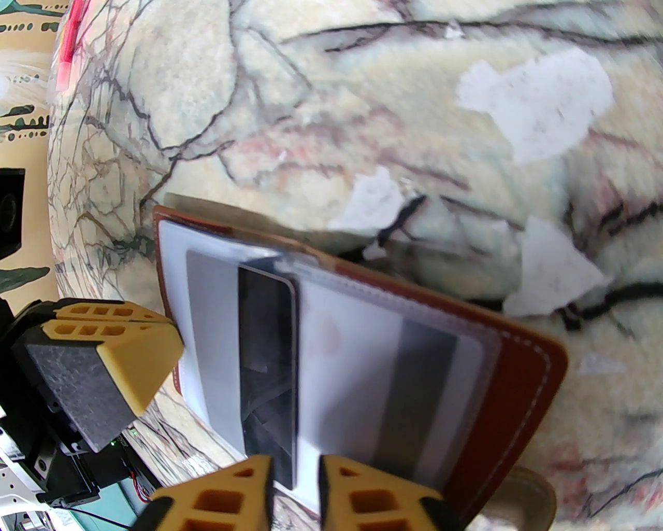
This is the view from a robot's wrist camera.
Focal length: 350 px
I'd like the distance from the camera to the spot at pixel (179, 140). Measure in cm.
13.4 cm
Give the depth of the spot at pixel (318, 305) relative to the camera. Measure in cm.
8.9 cm
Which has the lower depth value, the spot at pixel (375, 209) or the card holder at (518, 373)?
The card holder at (518, 373)
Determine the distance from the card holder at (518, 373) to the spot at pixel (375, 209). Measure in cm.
5.0 cm
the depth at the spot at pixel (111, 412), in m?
0.118 m
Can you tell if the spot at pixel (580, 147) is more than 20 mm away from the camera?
Yes
